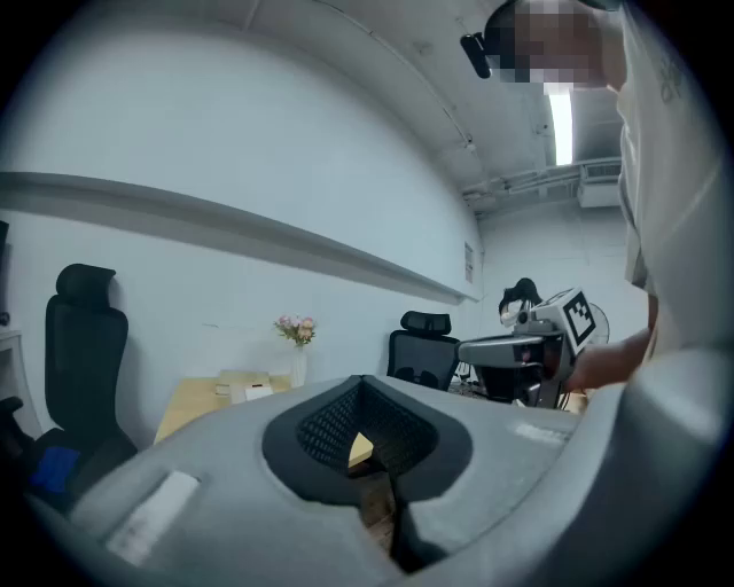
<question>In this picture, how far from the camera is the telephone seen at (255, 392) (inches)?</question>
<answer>20.3 in</answer>
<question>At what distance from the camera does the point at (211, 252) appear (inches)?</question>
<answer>25.0 in</answer>
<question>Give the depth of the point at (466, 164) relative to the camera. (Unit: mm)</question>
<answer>1878 mm</answer>
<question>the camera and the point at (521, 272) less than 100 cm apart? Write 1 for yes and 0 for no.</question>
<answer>0</answer>
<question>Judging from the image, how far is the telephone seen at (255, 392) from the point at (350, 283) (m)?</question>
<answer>0.817 m</answer>
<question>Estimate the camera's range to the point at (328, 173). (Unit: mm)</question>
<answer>864 mm</answer>
